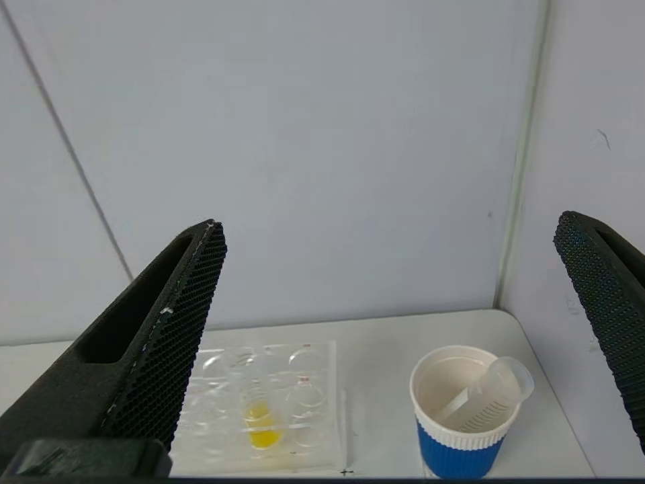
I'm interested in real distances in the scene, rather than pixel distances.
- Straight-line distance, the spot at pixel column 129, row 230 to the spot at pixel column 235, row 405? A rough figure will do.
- Around 198 millimeters.
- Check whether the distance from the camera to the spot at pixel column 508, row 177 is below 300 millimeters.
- No.
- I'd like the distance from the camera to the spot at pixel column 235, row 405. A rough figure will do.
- Around 400 millimeters.
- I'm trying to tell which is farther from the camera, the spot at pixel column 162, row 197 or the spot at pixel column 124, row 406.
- The spot at pixel column 162, row 197.
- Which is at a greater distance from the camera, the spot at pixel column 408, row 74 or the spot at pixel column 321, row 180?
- The spot at pixel column 321, row 180.
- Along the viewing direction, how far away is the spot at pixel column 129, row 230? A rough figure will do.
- Around 443 millimeters.
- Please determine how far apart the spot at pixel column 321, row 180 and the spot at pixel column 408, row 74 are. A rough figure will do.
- Around 121 millimeters.
